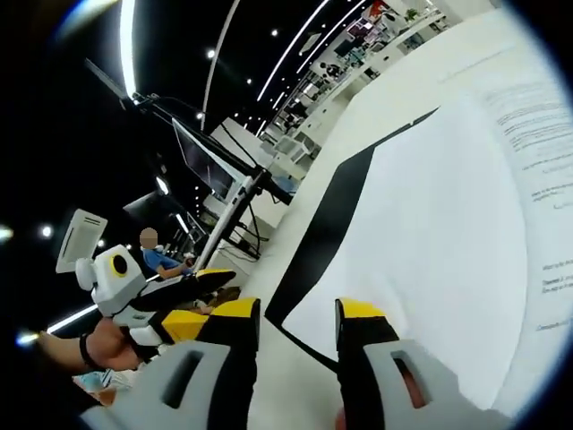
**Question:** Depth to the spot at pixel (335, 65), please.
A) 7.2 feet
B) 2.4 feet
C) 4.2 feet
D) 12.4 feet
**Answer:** D

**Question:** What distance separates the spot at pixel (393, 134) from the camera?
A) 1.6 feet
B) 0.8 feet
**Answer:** B

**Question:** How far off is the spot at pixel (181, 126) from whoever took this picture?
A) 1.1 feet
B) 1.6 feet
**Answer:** A

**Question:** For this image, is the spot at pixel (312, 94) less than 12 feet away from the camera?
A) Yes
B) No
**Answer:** B

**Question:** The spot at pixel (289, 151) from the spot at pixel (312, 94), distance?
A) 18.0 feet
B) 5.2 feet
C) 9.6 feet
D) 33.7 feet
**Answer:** C

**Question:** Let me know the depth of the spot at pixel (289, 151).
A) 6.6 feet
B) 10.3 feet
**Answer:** B

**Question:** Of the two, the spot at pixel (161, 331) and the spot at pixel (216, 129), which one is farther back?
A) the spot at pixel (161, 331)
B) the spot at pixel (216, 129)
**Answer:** B

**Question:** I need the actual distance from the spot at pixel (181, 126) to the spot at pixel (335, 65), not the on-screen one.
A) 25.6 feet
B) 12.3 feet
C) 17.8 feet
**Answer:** C

